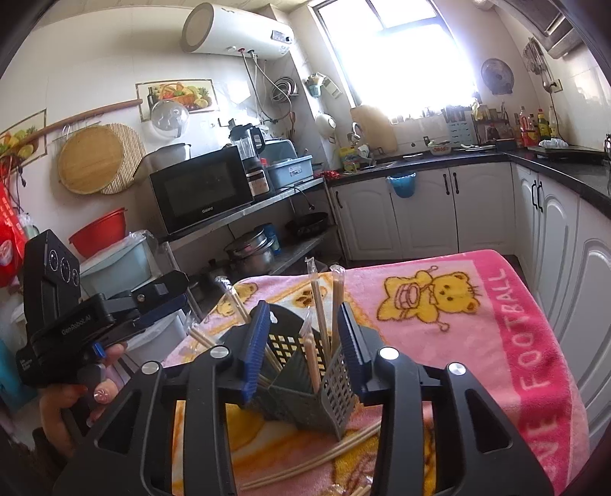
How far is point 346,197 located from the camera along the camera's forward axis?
5.264 ft

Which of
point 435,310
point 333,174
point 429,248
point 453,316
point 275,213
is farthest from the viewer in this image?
point 275,213

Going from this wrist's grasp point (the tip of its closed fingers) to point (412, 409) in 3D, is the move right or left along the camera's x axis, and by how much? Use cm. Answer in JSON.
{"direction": "right", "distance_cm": 3.1}

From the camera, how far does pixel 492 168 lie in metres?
0.948

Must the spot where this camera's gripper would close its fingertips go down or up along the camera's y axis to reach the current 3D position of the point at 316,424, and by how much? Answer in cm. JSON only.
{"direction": "down", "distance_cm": 17.2}

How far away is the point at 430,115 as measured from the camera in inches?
57.42

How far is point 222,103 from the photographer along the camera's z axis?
1365 mm

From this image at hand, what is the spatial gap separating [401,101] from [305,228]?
1.410 meters

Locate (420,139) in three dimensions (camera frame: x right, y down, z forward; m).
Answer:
(0.949, -0.905, 1.584)

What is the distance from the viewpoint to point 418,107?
1.516 metres

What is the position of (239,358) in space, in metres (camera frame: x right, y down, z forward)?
(-0.024, 0.041, 0.080)

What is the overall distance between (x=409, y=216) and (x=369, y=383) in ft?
4.922

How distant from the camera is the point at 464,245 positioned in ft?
4.083

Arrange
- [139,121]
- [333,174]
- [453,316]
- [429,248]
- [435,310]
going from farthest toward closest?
[333,174] → [429,248] → [139,121] → [435,310] → [453,316]

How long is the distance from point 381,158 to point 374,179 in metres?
0.533

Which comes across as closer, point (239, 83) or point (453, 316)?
point (453, 316)

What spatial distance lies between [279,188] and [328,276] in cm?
85.5

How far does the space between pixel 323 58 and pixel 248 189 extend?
1.746 meters

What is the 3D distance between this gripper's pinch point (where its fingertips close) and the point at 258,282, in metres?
0.624

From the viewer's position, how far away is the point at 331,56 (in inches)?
63.32

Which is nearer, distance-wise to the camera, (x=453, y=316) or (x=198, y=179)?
(x=453, y=316)

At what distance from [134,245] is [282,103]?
162.4cm

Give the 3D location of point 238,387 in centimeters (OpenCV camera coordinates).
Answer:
(-2.2, 4.6, 6.8)

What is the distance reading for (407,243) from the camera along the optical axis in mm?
1486

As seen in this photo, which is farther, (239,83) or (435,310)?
(239,83)

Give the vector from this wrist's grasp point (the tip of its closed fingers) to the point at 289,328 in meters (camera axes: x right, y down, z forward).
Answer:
(-0.018, 0.056, 0.141)

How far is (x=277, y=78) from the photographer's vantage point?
1642 mm
